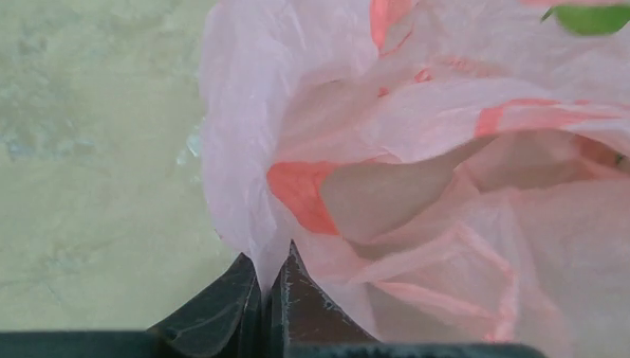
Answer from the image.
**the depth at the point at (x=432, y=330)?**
It's about 25.5 cm away.

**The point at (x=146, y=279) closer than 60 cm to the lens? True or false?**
true

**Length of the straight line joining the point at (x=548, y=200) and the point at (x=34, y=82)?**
Somewhere around 36.9 cm.

